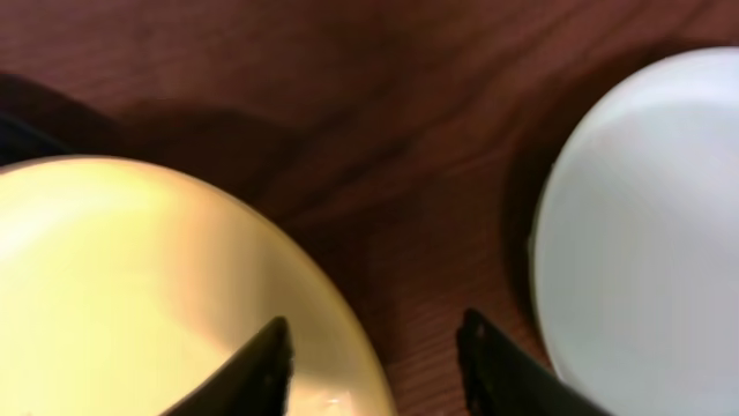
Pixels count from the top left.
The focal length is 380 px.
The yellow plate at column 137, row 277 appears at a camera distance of 0.128 meters.
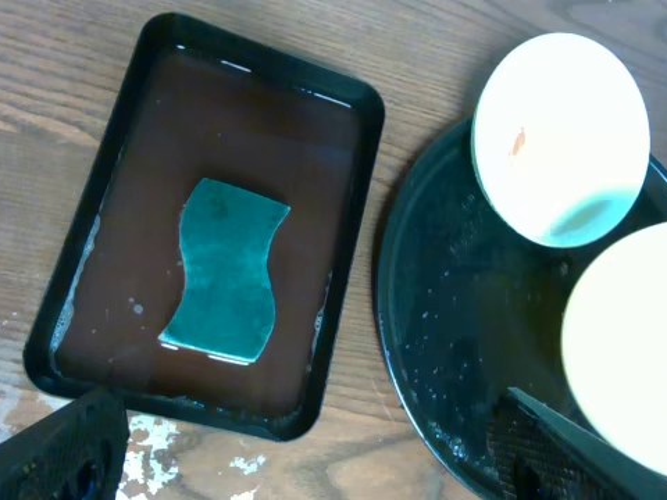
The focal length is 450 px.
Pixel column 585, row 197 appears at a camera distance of 0.432 meters.
